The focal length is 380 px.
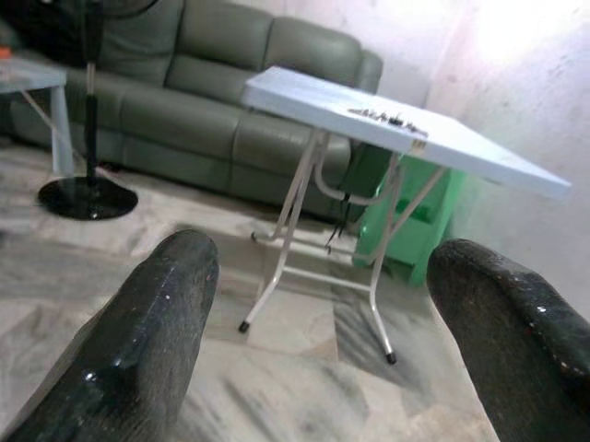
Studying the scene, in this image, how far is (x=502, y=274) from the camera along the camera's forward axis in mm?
77

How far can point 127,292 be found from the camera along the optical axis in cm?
6.9

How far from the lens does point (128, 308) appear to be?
0.06 meters

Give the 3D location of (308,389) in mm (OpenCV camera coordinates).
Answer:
(23, 464, 1023)

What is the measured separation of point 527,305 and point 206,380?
102.4 centimetres

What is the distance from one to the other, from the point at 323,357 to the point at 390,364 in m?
0.23

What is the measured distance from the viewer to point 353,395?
3.446ft

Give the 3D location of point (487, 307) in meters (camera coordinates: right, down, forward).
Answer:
(0.039, 0.018, 0.077)

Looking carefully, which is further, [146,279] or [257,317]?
[257,317]

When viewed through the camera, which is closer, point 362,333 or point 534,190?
point 534,190

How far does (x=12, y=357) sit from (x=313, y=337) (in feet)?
2.63

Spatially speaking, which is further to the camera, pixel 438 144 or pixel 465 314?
pixel 438 144

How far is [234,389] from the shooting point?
37.96 inches

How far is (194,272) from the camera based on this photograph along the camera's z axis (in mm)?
81

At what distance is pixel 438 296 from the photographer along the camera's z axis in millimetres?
100

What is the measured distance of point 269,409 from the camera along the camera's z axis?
944 mm

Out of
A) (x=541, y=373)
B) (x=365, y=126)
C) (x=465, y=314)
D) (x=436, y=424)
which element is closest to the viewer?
(x=541, y=373)

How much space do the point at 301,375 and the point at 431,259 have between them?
1.05 m

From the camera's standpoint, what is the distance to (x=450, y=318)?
9.4 cm

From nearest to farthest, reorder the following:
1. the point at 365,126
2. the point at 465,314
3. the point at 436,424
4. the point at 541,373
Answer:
the point at 541,373 < the point at 465,314 < the point at 365,126 < the point at 436,424

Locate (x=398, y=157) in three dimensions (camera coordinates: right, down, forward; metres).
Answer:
(0.340, -0.218, 1.287)

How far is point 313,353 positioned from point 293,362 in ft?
0.27

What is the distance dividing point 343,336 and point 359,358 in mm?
94
